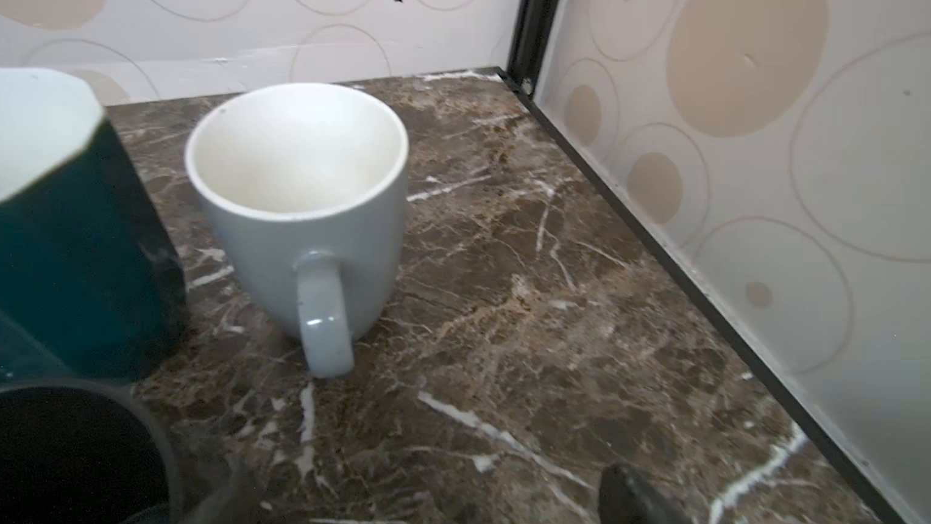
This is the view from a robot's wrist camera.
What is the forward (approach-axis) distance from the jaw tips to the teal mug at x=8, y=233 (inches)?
1.7
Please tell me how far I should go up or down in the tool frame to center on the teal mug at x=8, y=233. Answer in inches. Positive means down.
-1.6
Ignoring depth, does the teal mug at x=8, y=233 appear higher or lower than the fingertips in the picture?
Higher
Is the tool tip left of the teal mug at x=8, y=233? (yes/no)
No
